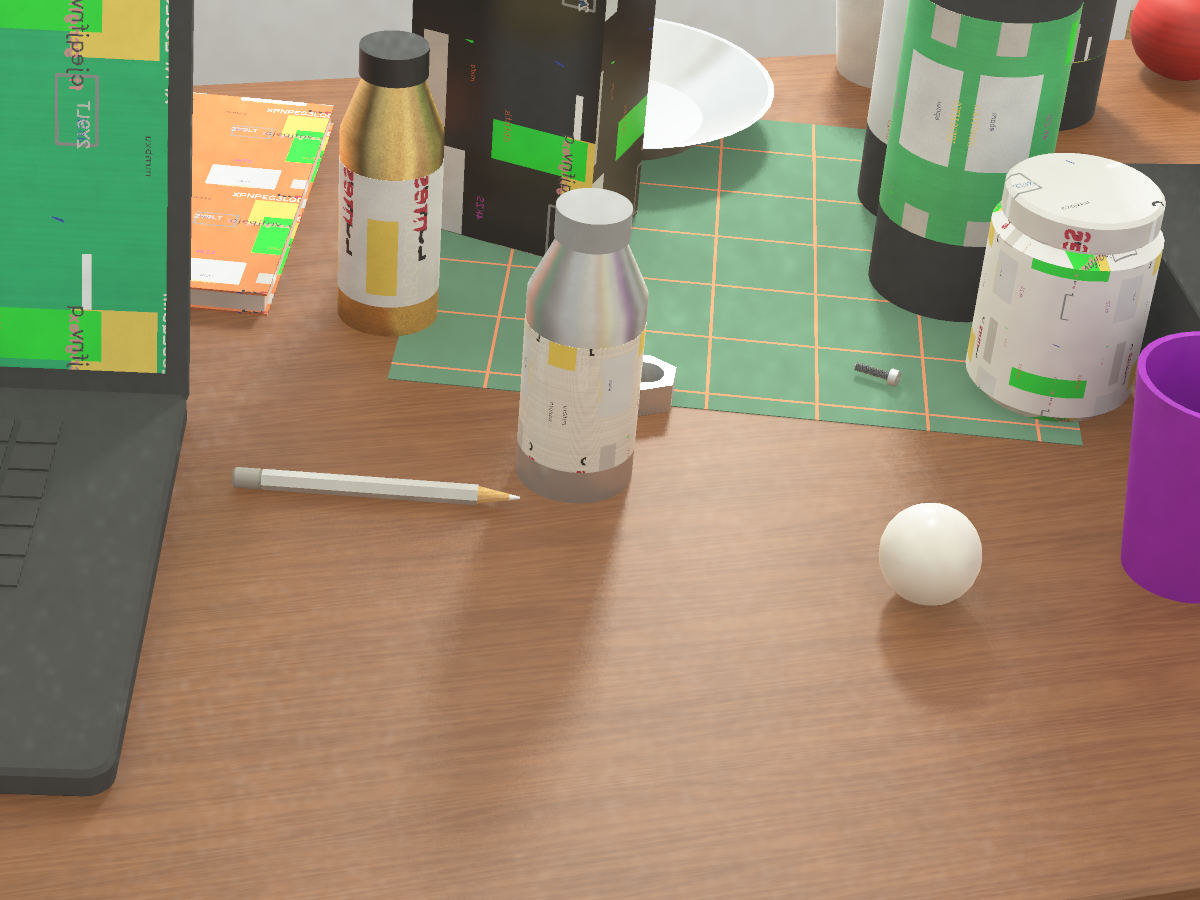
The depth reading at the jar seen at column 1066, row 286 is 102.8 cm.
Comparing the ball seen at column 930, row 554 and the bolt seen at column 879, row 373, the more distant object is the bolt.
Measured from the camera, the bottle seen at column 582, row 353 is 95.4 cm away.
